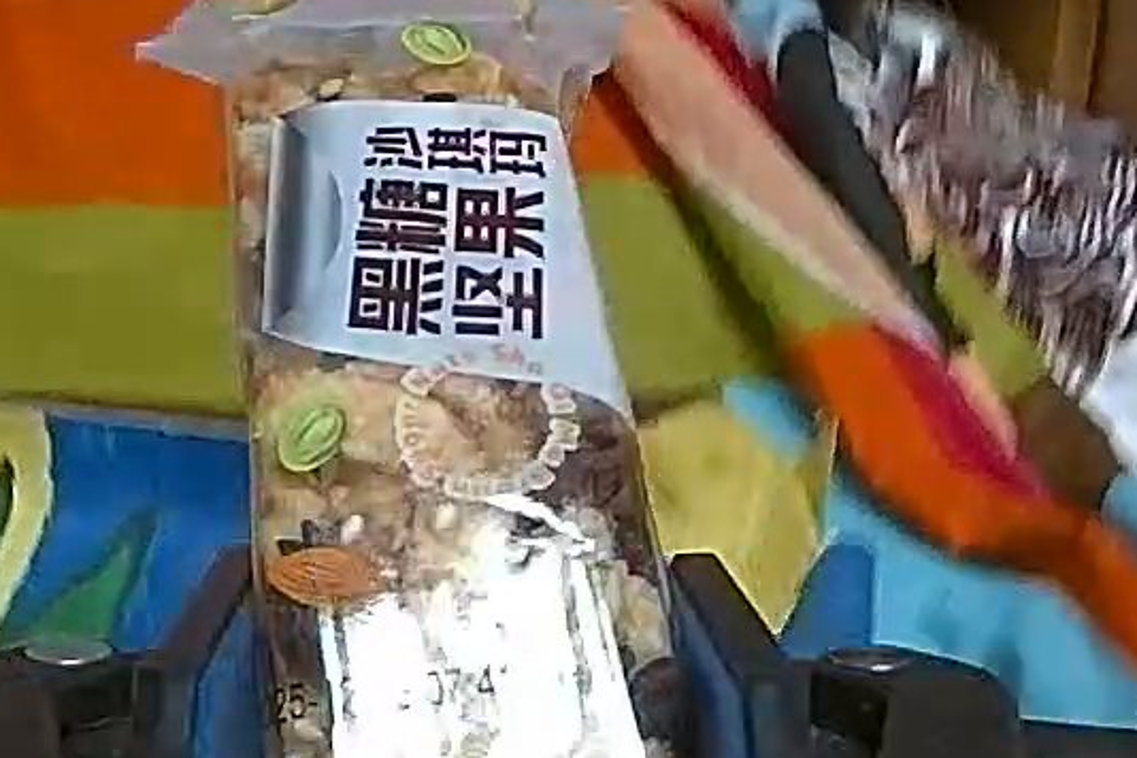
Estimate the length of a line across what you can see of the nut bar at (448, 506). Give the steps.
Actual size ≈ 3.2 cm
Endpoints: (254, 528), (643, 484)
Size in pixels = √((643 - 254)² + (528 - 484)²) = 391 px
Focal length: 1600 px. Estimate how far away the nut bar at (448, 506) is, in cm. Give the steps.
Depth = focal length · actual size / size in pixels = 1600 · 3.2 / 391 = 13.1 cm
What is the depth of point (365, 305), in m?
0.140
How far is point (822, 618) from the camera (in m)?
0.283
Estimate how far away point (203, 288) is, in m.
0.446
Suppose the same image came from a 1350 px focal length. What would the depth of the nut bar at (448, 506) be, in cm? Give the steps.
Depth = focal length · actual size / size in pixels = 1350 · 3.2 / 391 = 11.0 cm
